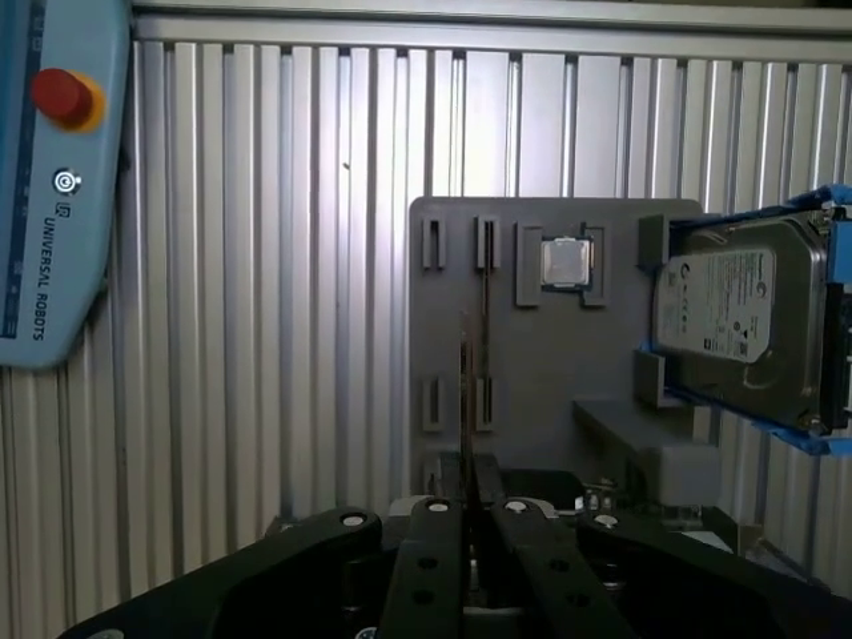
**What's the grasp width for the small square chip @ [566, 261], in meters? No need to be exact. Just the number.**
0.03

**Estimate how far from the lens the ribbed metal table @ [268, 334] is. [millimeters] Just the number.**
373

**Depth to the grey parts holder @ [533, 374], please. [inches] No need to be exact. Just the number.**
15

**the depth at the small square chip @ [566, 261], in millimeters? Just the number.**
358

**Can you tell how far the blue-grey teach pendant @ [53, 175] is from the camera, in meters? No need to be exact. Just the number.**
0.33

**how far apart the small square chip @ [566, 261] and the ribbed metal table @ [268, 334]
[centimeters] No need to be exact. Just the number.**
21

